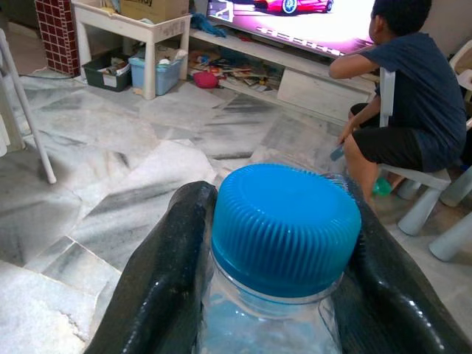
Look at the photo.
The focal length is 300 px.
### What's the actual width across the blue ribbed cap seen at <287, 225> in cm?
3.0 centimeters.

### How far from the camera would you say the blue ribbed cap seen at <287, 225> is in cm?
5.6 centimeters.

